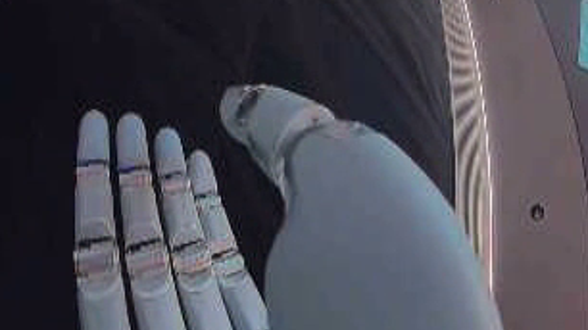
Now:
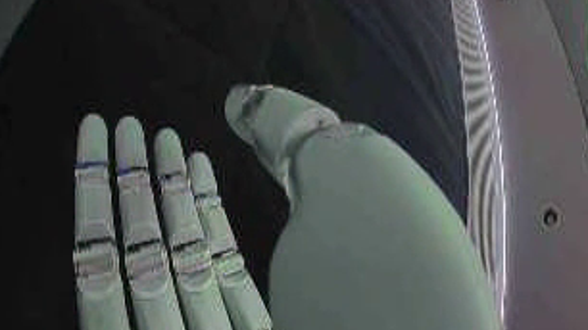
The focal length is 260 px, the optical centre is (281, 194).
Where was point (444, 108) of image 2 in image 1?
[432, 103]
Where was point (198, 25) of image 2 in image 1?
[182, 19]
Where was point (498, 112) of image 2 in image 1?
[486, 108]
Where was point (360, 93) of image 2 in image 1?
[347, 87]
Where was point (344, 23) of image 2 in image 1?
[331, 18]
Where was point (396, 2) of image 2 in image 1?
out of view
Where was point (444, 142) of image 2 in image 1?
[432, 137]
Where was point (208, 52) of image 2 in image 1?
[192, 46]
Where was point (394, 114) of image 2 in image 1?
[382, 109]
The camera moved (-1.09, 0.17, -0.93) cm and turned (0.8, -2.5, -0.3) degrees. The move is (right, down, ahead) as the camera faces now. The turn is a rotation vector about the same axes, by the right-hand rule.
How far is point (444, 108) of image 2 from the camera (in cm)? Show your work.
Same point in image 1: (432, 103)
Lens distortion: too large to triangulate
Depth by eye ~ 129.3 cm
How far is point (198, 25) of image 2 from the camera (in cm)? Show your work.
Same point in image 1: (182, 19)
Lens distortion: too large to triangulate
Depth by eye ~ 64.3 cm
